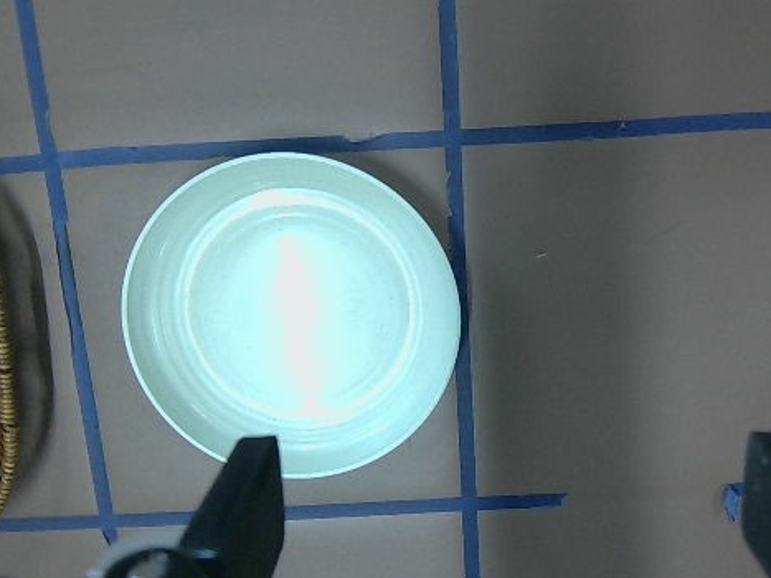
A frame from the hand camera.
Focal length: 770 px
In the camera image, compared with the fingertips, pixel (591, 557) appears lower.
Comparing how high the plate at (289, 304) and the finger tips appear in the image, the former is higher.
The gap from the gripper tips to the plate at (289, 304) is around 33.0cm.
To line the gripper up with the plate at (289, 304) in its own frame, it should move 11.9cm to the left and 4.7cm down.
